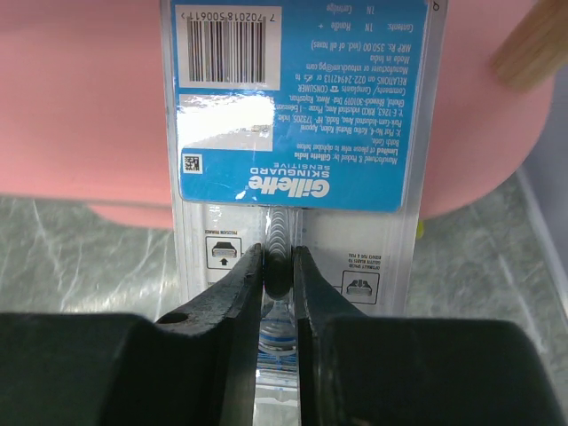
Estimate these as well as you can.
[request] Where along the depth axis is the surface at [395, 84], counting from the camera (inches)?
[reply] Maybe 4.6 inches.
[request] Compute the depth of the surface at [406, 259] in camera coordinates. Give it in inches.
[reply] 5.8 inches from the camera.
[request] What is the true 3D distance from the surface at [395, 84] to the surface at [62, 231] (inches)?
[reply] Close to 15.9 inches.
[request] Relative to the camera, is the surface at [155, 223] nearer than the surface at [245, 79]?
[reply] no
